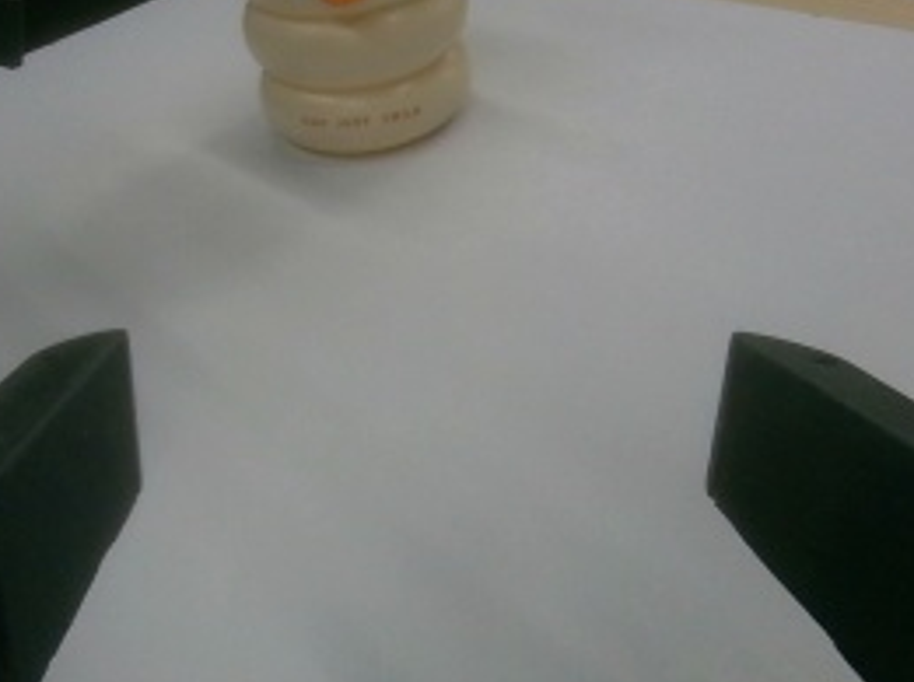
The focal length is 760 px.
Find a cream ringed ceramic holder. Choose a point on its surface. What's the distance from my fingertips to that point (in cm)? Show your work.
Where the fingertips would meet: pixel (412, 362), depth ≈ 11.2 cm
Cream ringed ceramic holder: pixel (355, 19), depth ≈ 30.8 cm
Ahead = object depth - fingertip depth = 30.8 - 11.2 = 19.6 cm
Right of the fingertips ≈ -0.8 cm
Down from the fingertips ≈ -12.8 cm
Distance = sqrt(ahead^2 + right^2 + down^2) = sqrt(19.6^2 + (-0.8)^2 + (-12.8)^2) = 23.4 cm
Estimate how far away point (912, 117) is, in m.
0.32
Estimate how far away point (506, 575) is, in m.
0.20
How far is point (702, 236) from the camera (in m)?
0.28
